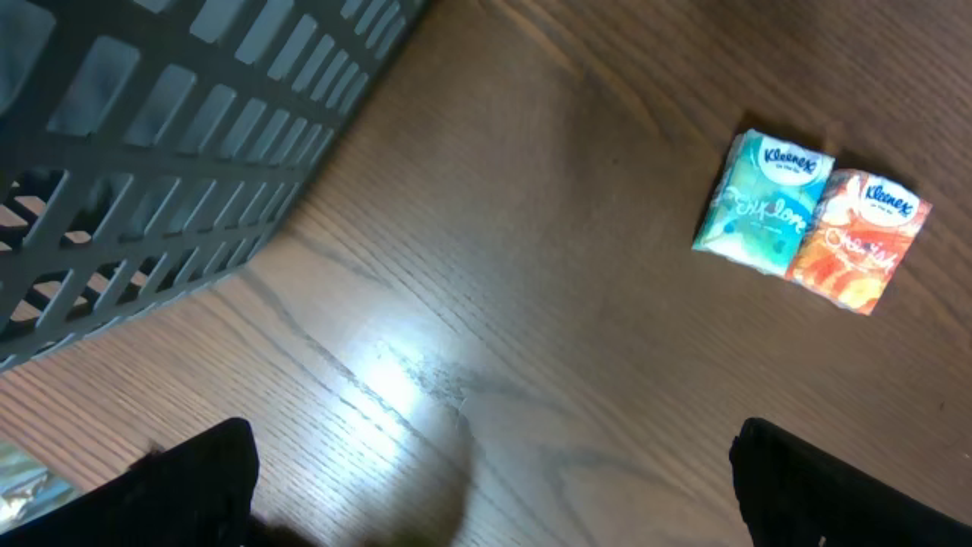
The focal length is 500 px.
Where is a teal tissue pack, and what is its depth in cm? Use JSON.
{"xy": [757, 222], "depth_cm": 28.4}
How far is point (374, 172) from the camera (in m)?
0.33
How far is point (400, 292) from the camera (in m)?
0.33
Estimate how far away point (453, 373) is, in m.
0.34
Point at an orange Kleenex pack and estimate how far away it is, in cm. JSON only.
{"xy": [872, 215], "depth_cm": 27.9}
